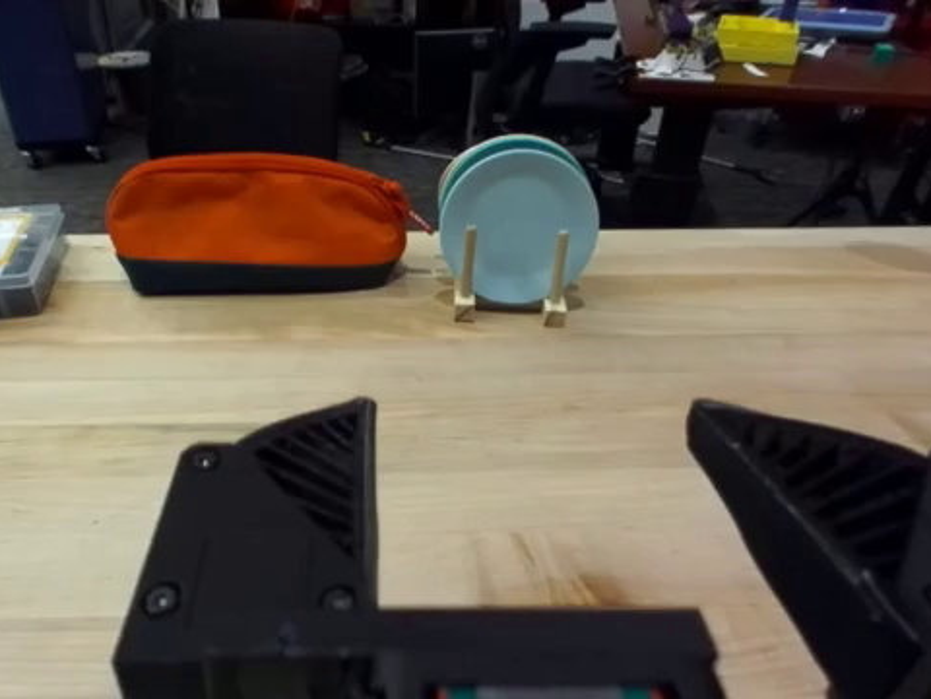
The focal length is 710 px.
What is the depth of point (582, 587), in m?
0.349
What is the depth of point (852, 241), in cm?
65.1
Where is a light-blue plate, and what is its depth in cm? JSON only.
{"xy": [524, 197], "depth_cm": 50.9}
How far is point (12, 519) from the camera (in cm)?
38.4
